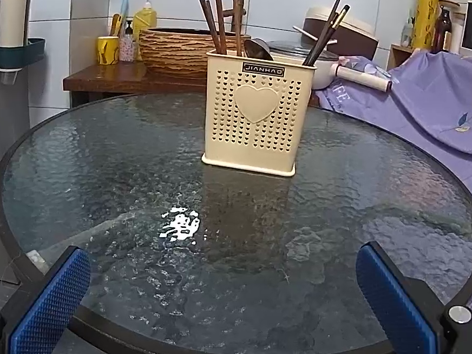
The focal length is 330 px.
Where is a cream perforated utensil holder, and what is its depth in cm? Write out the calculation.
Position in the image: (259, 112)
Edge pixels: (245, 169), (261, 60)
Size in the image = sqrt((261 - 245)^2 + (169 - 60)^2) = 110 px
Real size ≈ 15.3 cm
Depth = focal length * real size / size in the image = 330 * 15.3 / 110 = 45.9 cm
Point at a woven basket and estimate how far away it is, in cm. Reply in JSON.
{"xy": [171, 52], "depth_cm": 96.2}
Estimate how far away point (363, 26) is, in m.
1.159
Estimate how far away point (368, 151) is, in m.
0.595
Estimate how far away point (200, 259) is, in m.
0.292
